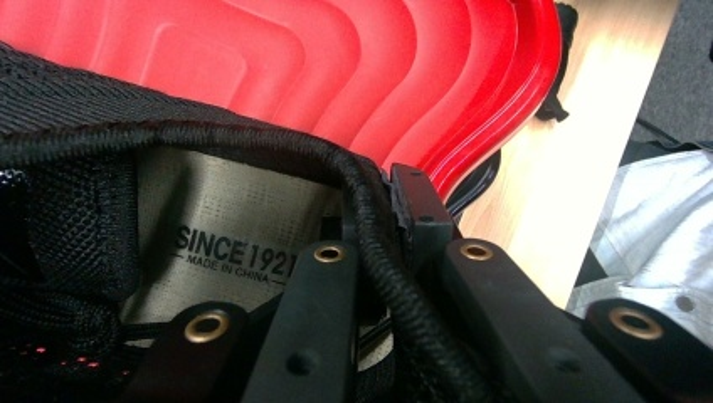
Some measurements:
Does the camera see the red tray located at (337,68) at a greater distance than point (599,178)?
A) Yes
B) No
B)
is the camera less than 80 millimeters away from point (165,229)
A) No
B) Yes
A)
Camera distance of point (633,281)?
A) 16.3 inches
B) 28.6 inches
A)
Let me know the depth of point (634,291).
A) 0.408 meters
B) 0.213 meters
A)
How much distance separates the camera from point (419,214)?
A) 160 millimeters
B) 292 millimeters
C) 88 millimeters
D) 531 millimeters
C)
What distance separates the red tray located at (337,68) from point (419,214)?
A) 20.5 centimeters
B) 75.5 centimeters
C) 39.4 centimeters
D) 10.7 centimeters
D)
